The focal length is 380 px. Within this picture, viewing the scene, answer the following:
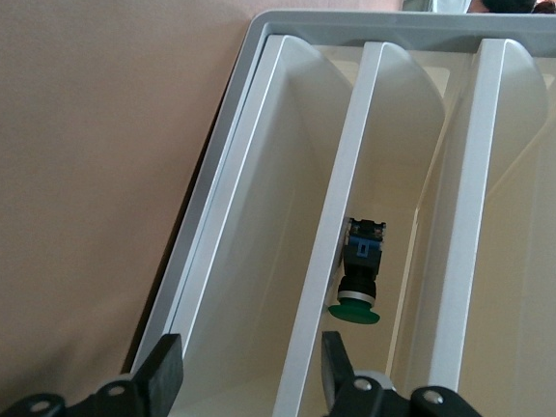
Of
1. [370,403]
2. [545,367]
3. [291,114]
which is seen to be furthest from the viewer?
[291,114]

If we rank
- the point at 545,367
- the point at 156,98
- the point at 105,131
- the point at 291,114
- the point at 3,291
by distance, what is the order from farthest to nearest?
the point at 291,114 → the point at 545,367 → the point at 156,98 → the point at 105,131 → the point at 3,291

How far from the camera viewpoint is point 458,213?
18.1 centimetres

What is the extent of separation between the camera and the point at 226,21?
0.226 meters

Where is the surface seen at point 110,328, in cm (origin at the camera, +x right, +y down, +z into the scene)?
(-8.3, 5.9, 18.3)

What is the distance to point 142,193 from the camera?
18.6cm

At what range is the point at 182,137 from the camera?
0.208m

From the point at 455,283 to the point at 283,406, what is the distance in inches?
3.84

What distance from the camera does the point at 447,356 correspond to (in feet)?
0.530

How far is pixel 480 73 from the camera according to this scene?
0.204 metres

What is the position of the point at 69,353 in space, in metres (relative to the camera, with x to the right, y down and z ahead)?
(-0.091, 0.063, 0.161)

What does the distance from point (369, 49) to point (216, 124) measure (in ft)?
0.346

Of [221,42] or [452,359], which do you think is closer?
[452,359]

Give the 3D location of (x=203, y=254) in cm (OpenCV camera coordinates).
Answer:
(-4.2, 2.6, 20.8)

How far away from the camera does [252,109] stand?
0.768 feet

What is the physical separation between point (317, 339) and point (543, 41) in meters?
0.209

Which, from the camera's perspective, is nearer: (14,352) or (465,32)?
(14,352)

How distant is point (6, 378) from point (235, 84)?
18.9cm

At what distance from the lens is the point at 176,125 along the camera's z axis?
200mm

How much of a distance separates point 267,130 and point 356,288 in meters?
0.134

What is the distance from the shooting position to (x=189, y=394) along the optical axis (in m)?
0.218

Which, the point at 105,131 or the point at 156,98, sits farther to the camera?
the point at 156,98

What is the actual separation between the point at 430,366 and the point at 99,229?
15.7 cm
